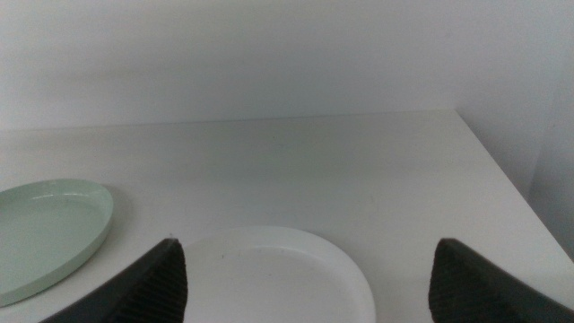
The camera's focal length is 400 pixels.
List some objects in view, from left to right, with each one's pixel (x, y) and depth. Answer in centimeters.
light green plate: [48, 229]; 42.7 cm
white plate: [256, 274]; 34.8 cm

